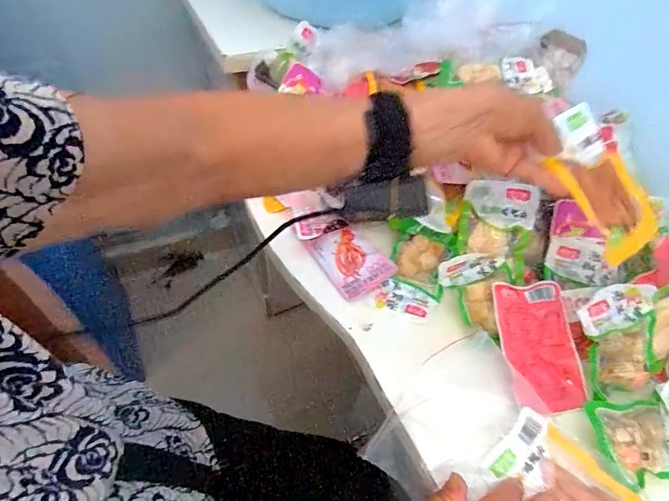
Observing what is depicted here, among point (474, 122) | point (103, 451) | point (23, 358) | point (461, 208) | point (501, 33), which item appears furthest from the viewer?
point (501, 33)

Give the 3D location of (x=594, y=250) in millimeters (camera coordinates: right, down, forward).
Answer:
(295, 0, 441)

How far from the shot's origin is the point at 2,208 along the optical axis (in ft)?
0.692

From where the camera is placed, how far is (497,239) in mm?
474

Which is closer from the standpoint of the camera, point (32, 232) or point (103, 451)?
point (32, 232)

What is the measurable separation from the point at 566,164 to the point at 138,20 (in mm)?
608

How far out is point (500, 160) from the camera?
0.343m

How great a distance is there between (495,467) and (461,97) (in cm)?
31.8

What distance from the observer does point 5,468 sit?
202 millimetres

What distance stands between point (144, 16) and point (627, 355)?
2.449 feet

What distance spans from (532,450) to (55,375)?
0.381m

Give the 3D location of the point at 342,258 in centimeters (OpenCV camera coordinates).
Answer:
(1.1, 1.0, 49.1)

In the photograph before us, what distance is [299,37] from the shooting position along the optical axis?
67.1 centimetres

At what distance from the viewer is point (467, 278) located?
1.502 ft

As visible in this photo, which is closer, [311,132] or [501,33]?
[311,132]

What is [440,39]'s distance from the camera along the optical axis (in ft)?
2.296

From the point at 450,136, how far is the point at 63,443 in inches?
13.37

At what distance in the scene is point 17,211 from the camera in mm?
219

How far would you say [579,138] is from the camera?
0.365 m

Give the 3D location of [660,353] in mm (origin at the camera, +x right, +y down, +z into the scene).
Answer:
(339, 107, 398)

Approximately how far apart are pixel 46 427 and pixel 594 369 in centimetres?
45.3

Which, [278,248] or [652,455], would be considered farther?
[278,248]

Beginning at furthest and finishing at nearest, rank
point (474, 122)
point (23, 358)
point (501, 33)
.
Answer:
point (501, 33), point (474, 122), point (23, 358)
